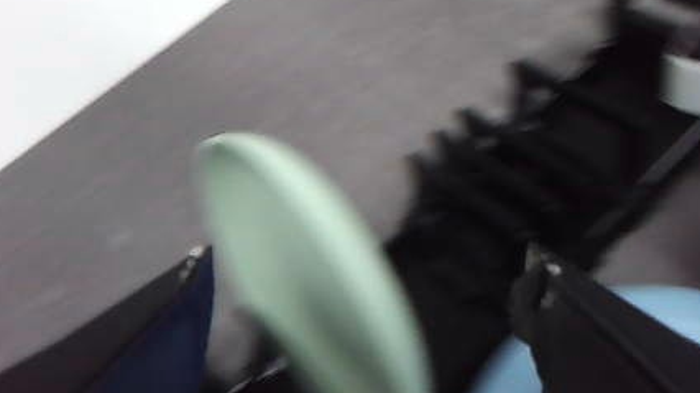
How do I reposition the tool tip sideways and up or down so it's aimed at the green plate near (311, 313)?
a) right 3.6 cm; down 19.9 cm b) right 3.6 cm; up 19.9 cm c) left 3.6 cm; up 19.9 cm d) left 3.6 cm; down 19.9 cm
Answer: d
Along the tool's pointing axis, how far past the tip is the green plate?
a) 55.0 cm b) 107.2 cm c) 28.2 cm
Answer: c
